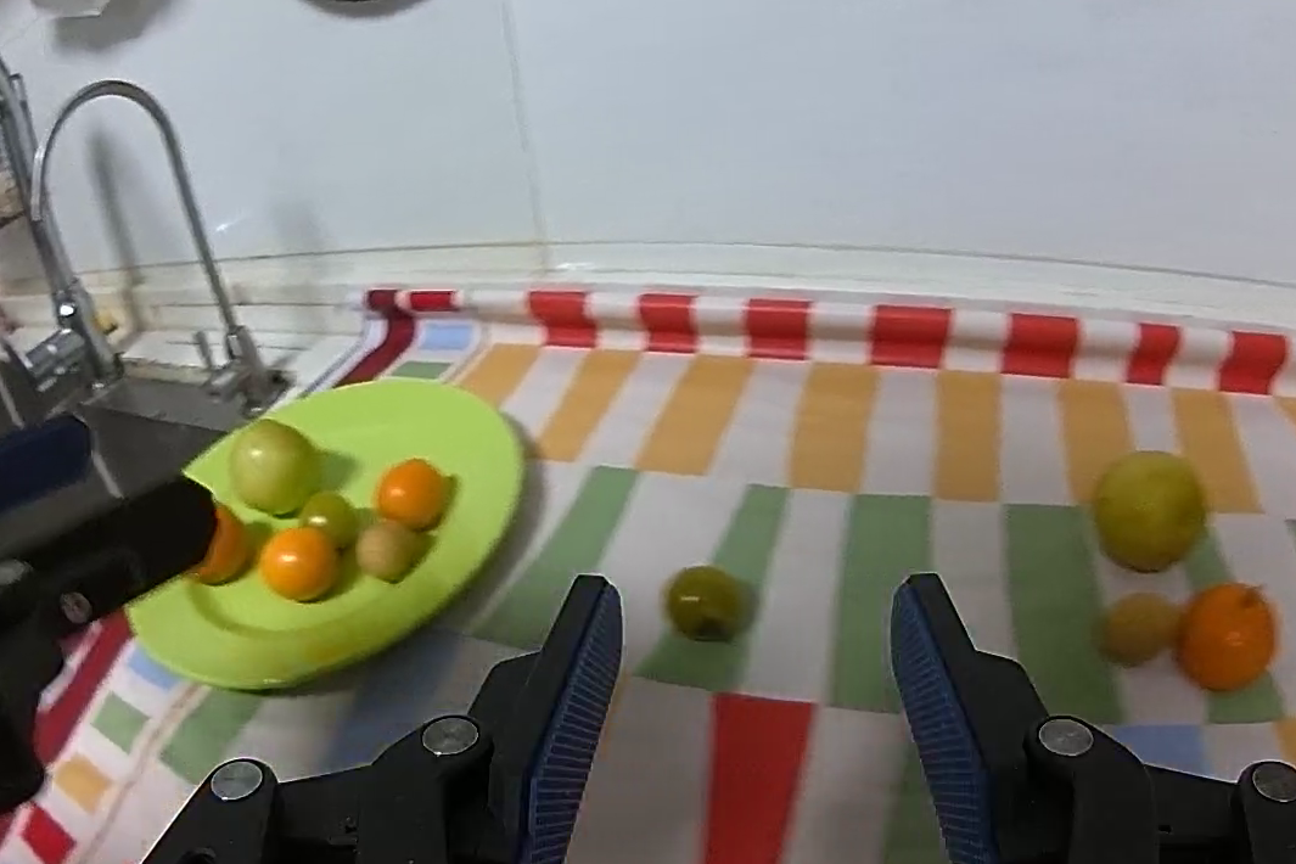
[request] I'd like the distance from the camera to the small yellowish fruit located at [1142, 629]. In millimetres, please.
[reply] About 235 mm
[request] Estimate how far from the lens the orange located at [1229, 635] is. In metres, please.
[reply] About 0.216 m
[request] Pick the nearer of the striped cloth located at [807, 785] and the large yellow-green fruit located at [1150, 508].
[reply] The striped cloth
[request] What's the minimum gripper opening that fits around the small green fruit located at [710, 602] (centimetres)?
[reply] About 3.2 cm
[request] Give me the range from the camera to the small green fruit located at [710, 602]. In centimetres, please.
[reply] About 26.4 cm
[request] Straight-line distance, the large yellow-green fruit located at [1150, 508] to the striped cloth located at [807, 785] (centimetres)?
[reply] About 16.6 cm
